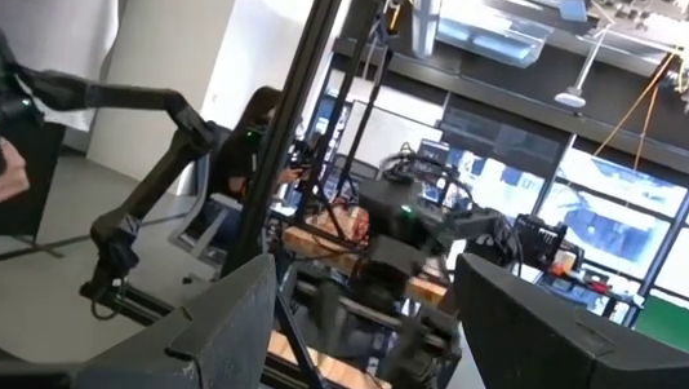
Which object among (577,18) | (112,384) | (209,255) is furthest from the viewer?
(577,18)

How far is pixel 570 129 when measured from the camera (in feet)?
14.876

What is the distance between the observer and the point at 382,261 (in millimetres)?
450

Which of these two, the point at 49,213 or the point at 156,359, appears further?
the point at 49,213

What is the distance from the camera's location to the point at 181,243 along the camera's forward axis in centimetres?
242.0

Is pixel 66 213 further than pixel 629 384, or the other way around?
pixel 66 213

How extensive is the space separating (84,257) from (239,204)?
1.305 meters

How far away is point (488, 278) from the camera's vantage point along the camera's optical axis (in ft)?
0.300

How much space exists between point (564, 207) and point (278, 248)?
390.7 cm

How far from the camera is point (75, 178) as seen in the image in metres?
4.044

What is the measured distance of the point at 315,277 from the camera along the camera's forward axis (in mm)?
465

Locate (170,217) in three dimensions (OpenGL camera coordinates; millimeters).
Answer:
(-1590, -213, -3794)

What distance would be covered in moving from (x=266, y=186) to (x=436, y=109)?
4307mm

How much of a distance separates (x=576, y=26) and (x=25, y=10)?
3.932 meters

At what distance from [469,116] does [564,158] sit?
3.643ft

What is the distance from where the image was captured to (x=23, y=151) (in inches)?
92.15

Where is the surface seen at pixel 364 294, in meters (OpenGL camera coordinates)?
(0.022, -0.109, -0.458)

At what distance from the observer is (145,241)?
10.380 ft

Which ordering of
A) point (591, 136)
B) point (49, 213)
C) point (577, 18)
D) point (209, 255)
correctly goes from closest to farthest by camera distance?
point (209, 255) → point (49, 213) → point (577, 18) → point (591, 136)

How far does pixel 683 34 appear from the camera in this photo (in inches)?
144.18

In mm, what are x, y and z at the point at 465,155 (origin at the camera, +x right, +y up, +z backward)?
(1348, 432, -4743)

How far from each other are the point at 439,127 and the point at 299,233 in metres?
3.340

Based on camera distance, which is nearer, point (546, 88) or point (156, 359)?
point (156, 359)
